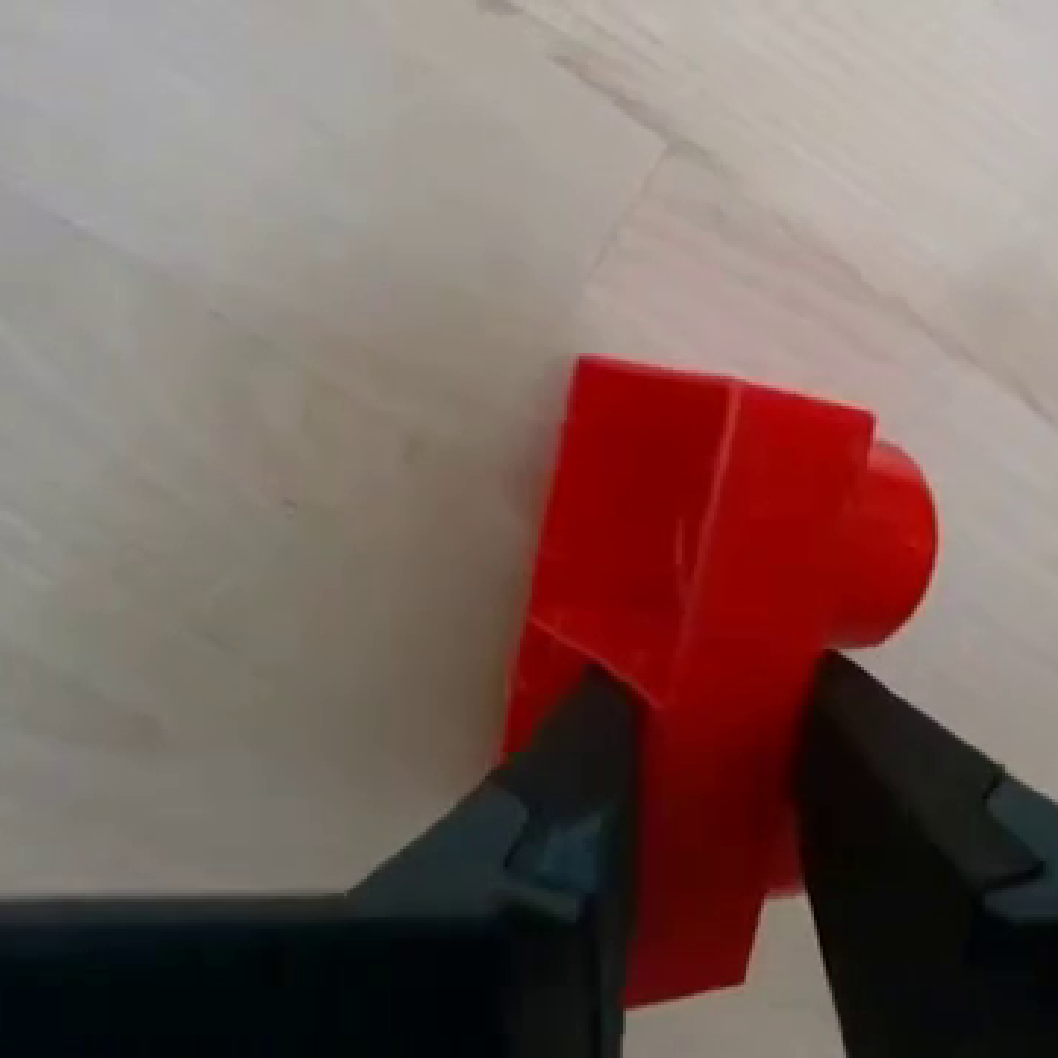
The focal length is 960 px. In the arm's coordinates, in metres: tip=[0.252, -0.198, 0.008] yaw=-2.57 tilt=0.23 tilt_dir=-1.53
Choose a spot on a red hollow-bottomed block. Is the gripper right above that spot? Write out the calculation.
Red hollow-bottomed block: at (739, 524)
Going straight down, the gripper lands at: (697, 692)
Gap right in the picture ~ 0.000 m
Gap up in the picture ~ 0.022 m
Picture right, in the arm's axes = (cos(yaw), sin(yaw)) = (cos(-2.57), sin(-2.57)) = (-0.841, -0.541)
Picture up, in the arm's axes = (-sin(yaw), cos(yaw)) = (0.541, -0.841)
Move = gap right * picture right + gap up * picture up = 0.000 * (-0.841, -0.541) + 0.022 * (0.541, -0.841) = (0.012, -0.019) m
Target = tip + move = (0.252, -0.198) + (0.012, -0.019) = (0.264, -0.217) m
Distance to move = sqrt(0.012**2 + (-0.019)**2) = 0.022 m
Lined up (within 0.02 m)? 0.022 >= 0.02, so no
